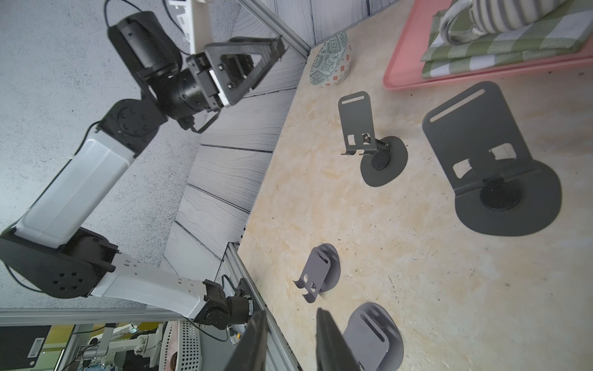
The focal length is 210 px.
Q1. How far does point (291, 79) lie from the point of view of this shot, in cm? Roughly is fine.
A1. 73 cm.

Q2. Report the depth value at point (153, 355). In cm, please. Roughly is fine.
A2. 111 cm.

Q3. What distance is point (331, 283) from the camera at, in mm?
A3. 374 mm.

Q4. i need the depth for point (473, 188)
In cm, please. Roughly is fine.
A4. 20 cm.

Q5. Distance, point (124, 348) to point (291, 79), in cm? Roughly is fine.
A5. 142 cm.

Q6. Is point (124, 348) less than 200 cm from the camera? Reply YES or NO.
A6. YES.

